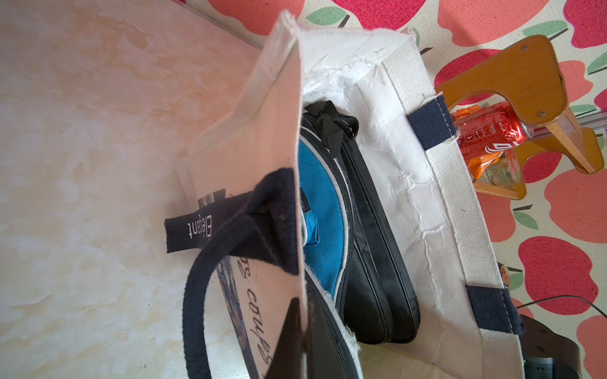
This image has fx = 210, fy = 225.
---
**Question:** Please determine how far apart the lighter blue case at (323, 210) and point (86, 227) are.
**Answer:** In the real scene, the lighter blue case at (323, 210) and point (86, 227) are separated by 260 millimetres, point to point.

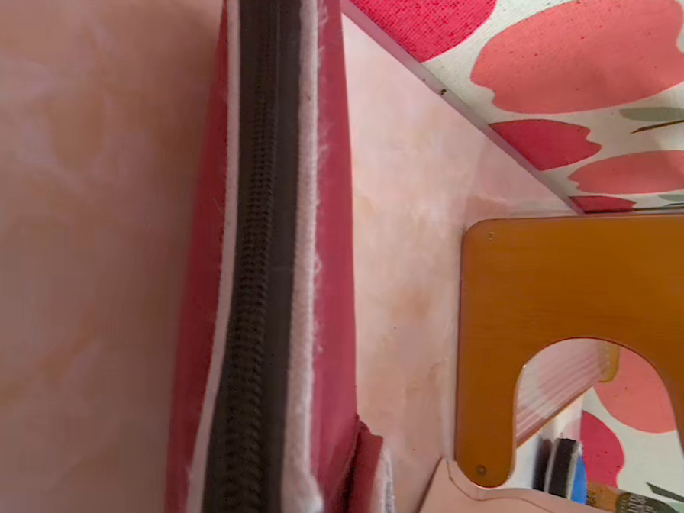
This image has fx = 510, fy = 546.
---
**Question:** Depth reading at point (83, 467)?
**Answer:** In camera coordinates, point (83, 467) has a depth of 155 millimetres.

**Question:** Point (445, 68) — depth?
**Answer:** The depth of point (445, 68) is 428 millimetres.

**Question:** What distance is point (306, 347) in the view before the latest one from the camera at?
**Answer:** The camera's distance to point (306, 347) in the view before the latest one comes out to 72 millimetres.

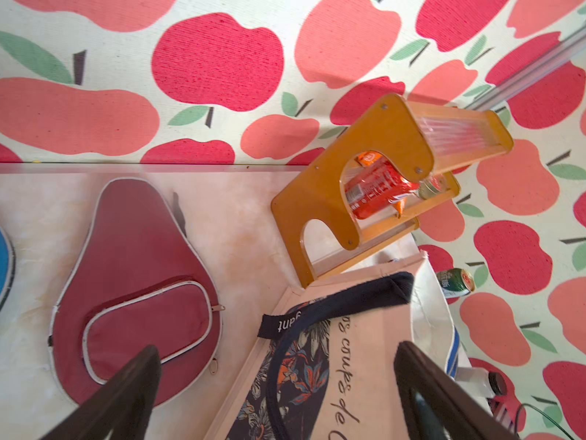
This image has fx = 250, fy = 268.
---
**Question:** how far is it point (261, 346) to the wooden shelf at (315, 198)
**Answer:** The vector from point (261, 346) to the wooden shelf at (315, 198) has a length of 246 millimetres.

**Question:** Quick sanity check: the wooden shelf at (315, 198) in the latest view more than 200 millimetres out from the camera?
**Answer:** yes

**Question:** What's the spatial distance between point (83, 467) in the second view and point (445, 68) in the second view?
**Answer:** The estimated distance from point (445, 68) in the second view to point (83, 467) in the second view is 375 millimetres.

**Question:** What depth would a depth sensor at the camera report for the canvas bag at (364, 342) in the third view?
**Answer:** The canvas bag at (364, 342) in the third view sits 267 millimetres from the camera.

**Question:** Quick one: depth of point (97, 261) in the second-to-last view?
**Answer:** Point (97, 261) in the second-to-last view has a depth from the camera of 160 millimetres.

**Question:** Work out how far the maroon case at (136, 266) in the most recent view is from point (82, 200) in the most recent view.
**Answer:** The direct distance between the maroon case at (136, 266) in the most recent view and point (82, 200) in the most recent view works out to 131 millimetres.

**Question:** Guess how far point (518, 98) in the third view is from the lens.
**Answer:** As far as I can tell, point (518, 98) in the third view is 665 millimetres from the camera.

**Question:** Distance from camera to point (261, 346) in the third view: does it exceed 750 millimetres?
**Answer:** no

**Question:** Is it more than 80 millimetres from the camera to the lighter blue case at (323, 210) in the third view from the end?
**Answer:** yes

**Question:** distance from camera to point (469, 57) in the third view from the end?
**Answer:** Point (469, 57) in the third view from the end lies at roughly 441 millimetres from the camera.

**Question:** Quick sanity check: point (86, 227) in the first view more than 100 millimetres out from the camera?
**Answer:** yes

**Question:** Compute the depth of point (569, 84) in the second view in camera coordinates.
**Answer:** Measured from the camera, point (569, 84) in the second view is 463 millimetres away.

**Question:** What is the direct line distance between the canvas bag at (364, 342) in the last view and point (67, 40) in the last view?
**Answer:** The vector from the canvas bag at (364, 342) in the last view to point (67, 40) in the last view has a length of 421 millimetres.

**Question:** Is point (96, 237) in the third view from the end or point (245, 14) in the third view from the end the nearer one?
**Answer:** Between point (96, 237) in the third view from the end and point (245, 14) in the third view from the end, the one that comes first in depth is point (96, 237) in the third view from the end.

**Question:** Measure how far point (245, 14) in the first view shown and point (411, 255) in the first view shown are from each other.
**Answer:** Measured point to point, point (245, 14) in the first view shown and point (411, 255) in the first view shown are 442 millimetres apart.

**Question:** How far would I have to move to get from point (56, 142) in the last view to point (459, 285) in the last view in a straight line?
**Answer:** Taking depth into account, point (56, 142) in the last view and point (459, 285) in the last view are 850 millimetres apart.

